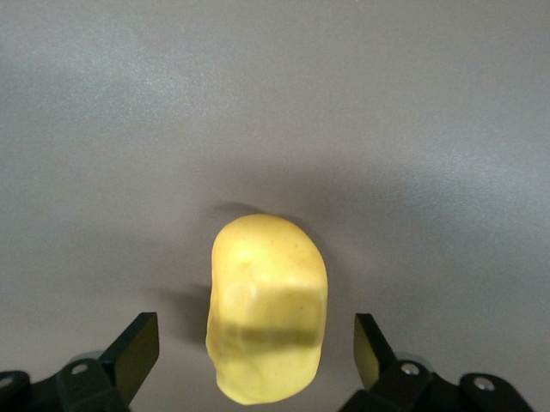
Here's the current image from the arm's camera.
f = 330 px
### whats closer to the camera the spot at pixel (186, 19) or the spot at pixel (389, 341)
the spot at pixel (186, 19)

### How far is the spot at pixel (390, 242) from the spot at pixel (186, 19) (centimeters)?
about 15.4cm

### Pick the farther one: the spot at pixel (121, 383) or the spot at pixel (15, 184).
the spot at pixel (15, 184)

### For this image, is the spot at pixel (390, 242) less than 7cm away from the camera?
no

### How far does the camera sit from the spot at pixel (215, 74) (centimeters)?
about 16.5cm

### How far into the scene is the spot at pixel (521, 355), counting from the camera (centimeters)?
about 19.3cm

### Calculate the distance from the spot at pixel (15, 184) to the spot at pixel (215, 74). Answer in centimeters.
about 12.1cm

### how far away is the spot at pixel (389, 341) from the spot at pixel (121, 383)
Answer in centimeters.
about 14.2cm

